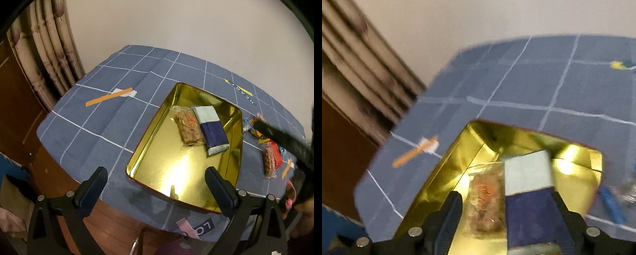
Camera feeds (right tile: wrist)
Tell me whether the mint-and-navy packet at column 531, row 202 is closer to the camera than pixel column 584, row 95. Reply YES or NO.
YES
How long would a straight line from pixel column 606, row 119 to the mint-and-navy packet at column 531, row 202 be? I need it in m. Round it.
It comes to 0.14m.
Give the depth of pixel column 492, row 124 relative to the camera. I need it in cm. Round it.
That's 23cm.
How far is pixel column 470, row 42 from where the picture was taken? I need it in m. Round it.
It's about 0.58m away.
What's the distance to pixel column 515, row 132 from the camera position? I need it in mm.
Approximately 214mm.
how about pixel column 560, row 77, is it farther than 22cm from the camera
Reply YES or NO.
YES
